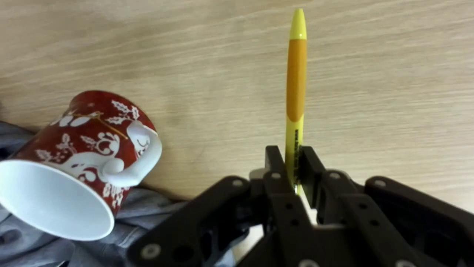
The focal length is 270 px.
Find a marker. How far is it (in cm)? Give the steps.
Position in the image: (296, 79)
Endpoints: (285, 101), (304, 102)
Size in pixels = sqrt((304 - 285)**2 + (102 - 101)**2) = 19 px
True size ~ 1.0 cm
Depth = focal length * true size / size in pixels = 270 * 1.0 / 19 = 14.2 cm
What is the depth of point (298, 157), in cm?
16.0
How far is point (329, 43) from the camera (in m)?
0.19
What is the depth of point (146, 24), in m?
0.20
